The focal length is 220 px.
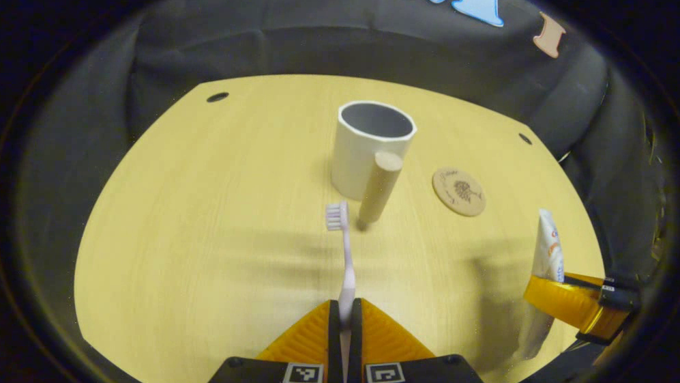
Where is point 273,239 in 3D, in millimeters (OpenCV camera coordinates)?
(-63, 51, 196)

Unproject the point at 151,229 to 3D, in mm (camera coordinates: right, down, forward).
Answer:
(-223, 43, 183)

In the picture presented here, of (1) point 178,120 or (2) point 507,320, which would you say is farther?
(1) point 178,120

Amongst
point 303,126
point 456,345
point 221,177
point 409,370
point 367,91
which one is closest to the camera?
point 409,370

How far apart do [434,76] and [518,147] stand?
0.989 feet

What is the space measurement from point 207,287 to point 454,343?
0.788 feet

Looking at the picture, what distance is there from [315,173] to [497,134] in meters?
0.456

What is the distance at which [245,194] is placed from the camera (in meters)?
0.228

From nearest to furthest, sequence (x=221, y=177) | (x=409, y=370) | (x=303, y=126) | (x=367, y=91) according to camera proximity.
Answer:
(x=409, y=370) → (x=221, y=177) → (x=303, y=126) → (x=367, y=91)

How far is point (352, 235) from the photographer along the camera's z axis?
0.679 feet

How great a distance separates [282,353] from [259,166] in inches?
9.24

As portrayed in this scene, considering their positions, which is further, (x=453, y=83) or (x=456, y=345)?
(x=453, y=83)

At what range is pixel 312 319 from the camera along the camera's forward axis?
109 millimetres

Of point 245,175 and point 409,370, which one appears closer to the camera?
point 409,370

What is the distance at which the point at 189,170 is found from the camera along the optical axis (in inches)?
9.70

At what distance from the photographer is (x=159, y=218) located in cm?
19.4

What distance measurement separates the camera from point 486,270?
188 mm

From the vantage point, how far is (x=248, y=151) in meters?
0.276

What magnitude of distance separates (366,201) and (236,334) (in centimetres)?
17.3

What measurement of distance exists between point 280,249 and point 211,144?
22.1 cm

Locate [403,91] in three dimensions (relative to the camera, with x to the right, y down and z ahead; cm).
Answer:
(15.3, -28.1, 47.0)

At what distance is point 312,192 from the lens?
23.8 centimetres

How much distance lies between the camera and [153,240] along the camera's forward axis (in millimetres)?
174
